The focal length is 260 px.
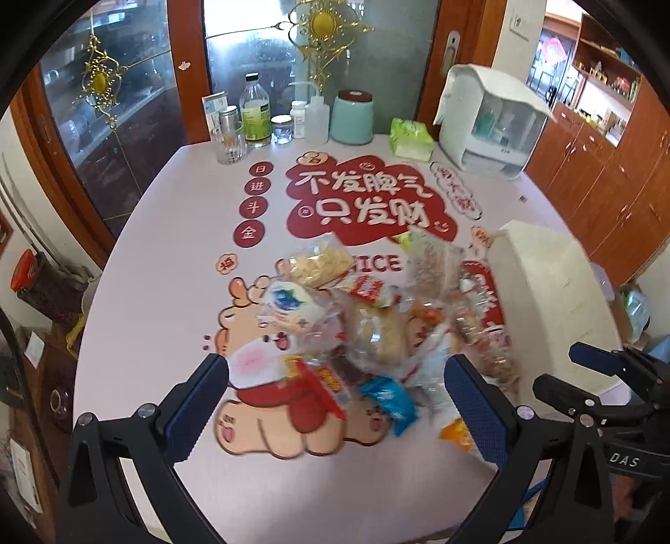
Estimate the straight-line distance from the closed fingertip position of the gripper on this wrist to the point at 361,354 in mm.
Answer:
148

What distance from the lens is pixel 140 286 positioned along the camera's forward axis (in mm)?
344

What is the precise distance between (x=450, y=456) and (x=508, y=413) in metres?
0.263

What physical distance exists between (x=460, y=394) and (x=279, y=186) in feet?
1.616

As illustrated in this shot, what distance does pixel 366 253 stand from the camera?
0.402 m

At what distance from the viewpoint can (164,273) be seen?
35.9cm

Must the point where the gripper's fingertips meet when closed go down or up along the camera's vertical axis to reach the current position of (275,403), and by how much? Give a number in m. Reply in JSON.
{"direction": "down", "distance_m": 0.105}

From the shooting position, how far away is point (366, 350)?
27.3cm

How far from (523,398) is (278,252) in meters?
0.432

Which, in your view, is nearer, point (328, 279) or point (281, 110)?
point (328, 279)

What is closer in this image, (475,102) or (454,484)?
(454,484)

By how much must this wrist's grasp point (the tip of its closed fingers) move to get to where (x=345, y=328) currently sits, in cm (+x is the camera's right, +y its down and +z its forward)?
(1.5, 2.0, 18.5)

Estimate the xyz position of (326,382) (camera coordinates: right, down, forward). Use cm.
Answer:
(-0.7, 10.5, 26.2)

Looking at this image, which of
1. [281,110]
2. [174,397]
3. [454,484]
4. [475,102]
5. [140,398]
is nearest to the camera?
[174,397]

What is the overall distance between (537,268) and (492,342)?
0.844 ft

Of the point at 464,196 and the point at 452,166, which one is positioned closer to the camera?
the point at 464,196

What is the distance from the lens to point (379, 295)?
31.5cm

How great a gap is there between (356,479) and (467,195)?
0.595m

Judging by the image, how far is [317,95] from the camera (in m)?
0.560

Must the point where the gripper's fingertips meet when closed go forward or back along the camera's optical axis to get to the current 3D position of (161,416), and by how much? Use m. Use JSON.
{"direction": "back", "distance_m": 0.070}

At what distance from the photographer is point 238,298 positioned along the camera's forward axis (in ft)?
1.132

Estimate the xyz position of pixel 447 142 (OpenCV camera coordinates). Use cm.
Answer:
(31.4, -39.1, 58.4)

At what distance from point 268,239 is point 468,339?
0.339 meters

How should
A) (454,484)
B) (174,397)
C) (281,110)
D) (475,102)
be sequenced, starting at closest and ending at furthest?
(174,397)
(454,484)
(475,102)
(281,110)

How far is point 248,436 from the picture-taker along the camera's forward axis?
0.815 ft

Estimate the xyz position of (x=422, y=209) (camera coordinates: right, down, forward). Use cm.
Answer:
(17.6, -14.9, 47.5)

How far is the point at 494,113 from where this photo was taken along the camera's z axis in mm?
437
